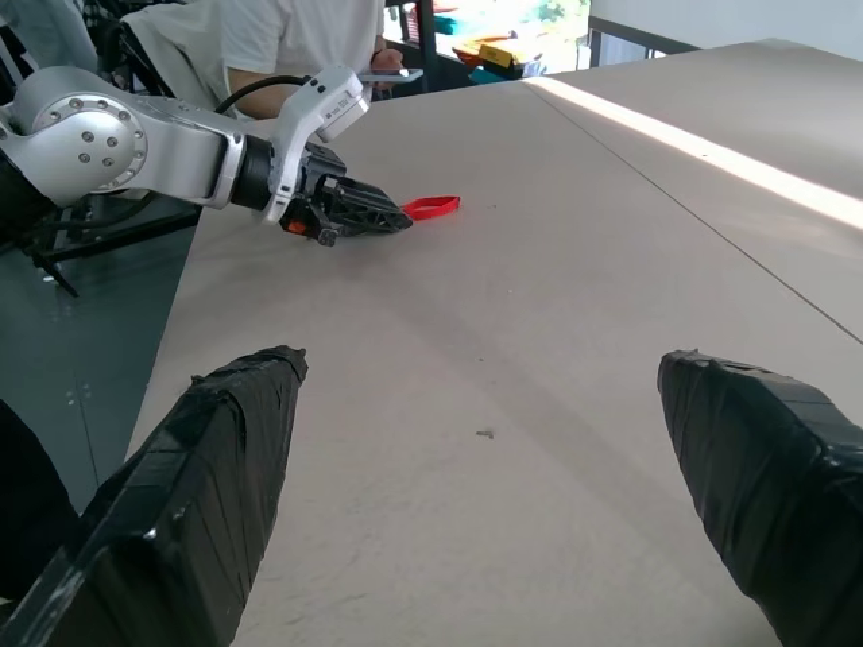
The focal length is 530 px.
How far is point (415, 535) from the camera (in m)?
0.218
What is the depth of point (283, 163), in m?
0.339
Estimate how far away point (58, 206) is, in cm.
29.2
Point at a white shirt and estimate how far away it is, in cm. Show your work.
Position in the image: (286, 37)
Endpoints: (223, 38), (375, 38)
Size in the image = 375 − 223 = 152 px
Actual size ≈ 31.9 cm
Depth = focal length × actual size ÷ size in the image = 530 × 31.9 ÷ 152 = 111.2 cm
